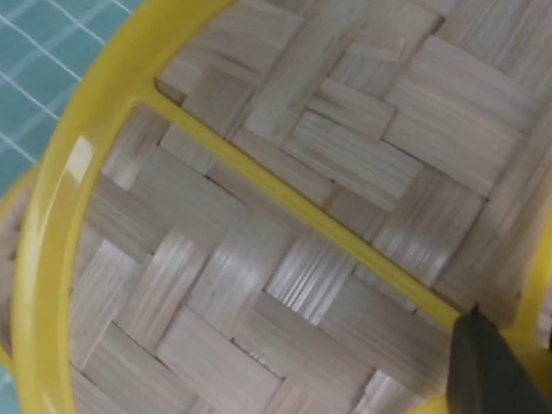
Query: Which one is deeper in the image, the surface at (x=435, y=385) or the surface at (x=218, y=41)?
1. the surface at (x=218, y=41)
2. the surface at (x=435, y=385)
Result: 1. the surface at (x=218, y=41)
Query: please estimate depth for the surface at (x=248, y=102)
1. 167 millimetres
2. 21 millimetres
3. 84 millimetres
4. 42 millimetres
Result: 1. 167 millimetres
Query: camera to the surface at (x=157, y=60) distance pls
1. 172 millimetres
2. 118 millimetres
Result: 1. 172 millimetres
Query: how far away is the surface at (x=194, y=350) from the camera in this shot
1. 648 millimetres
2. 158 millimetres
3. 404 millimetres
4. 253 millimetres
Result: 2. 158 millimetres
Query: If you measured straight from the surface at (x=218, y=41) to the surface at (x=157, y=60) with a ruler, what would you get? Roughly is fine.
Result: 18 millimetres
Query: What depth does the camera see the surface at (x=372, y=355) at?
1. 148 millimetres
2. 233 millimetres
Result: 1. 148 millimetres
